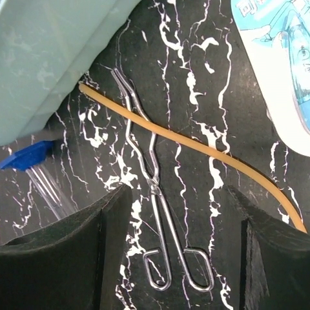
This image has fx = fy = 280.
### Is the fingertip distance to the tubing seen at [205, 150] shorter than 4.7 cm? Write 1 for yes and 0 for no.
0

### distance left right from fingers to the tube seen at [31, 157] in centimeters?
15.6 cm left

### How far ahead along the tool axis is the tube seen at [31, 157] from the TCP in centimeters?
roughly 10.8 cm

